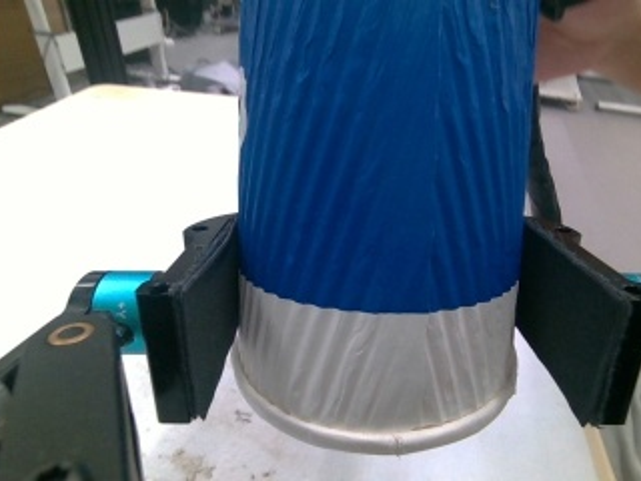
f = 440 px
distant one of the cup at (383, 201), point (177, 183): Point (177, 183).
depth at point (229, 439): 0.199 m.
point (627, 323) distance from viewpoint: 0.065 m.
point (211, 211) z distance from camera: 0.354 m.
